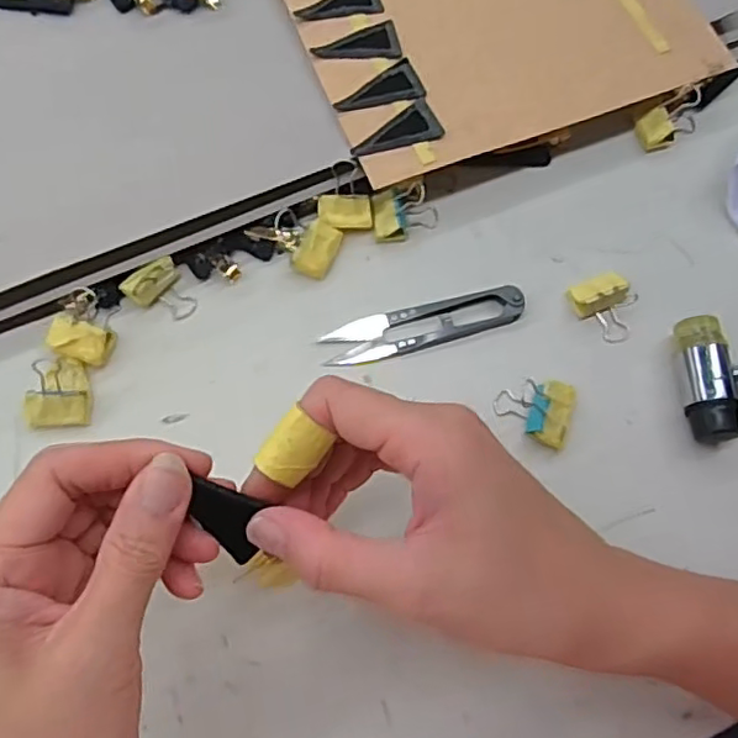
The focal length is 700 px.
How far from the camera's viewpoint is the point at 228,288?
0.36m

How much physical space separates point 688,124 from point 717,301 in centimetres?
11.3

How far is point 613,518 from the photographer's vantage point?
1.075 ft

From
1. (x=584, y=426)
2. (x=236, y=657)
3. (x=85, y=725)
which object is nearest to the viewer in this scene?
(x=85, y=725)

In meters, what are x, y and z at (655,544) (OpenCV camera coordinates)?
(0.133, 0.081, 0.324)

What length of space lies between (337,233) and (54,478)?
0.20 meters

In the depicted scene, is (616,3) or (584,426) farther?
(616,3)

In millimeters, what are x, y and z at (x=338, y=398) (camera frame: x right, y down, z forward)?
(-10, 10, 233)

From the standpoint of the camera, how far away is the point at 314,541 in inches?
8.92

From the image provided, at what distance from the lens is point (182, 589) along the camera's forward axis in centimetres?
23.3

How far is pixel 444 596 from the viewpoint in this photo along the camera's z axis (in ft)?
0.71

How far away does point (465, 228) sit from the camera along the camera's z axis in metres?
0.38

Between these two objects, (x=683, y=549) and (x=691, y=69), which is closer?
(x=683, y=549)

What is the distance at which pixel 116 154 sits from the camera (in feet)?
1.20

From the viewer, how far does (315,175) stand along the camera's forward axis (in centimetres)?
36.4

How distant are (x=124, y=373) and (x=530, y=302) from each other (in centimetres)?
20.8

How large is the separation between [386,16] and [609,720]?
14.32 inches

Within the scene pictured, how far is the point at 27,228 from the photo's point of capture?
34.8cm

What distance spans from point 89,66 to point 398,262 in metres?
0.20

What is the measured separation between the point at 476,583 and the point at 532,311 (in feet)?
0.58

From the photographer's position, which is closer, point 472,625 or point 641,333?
point 472,625

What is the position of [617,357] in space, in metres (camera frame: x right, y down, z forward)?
(0.125, -0.006, 0.352)

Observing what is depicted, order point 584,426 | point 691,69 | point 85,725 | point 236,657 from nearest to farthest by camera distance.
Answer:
1. point 85,725
2. point 236,657
3. point 584,426
4. point 691,69
